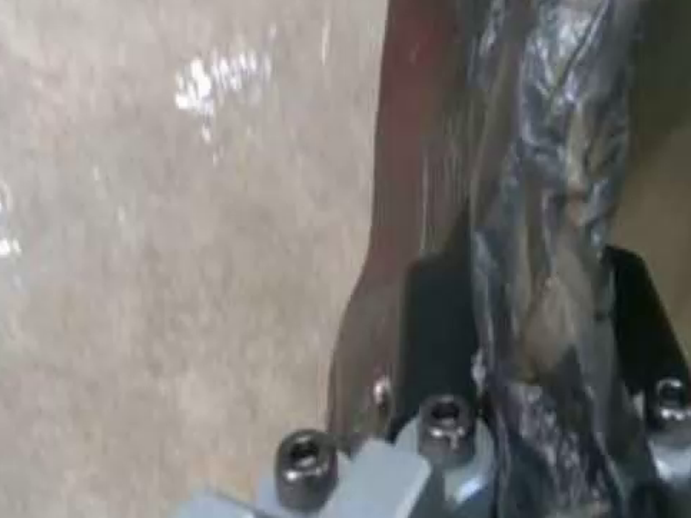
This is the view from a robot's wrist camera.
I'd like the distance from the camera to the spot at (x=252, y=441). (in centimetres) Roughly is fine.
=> 35cm.
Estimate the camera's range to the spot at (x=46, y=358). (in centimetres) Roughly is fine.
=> 34cm.
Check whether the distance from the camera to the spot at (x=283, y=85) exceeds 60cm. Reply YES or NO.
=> NO.
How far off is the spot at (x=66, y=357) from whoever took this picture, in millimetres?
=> 338mm.
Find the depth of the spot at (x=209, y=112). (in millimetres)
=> 395mm.
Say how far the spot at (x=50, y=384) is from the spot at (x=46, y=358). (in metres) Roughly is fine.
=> 0.01m.
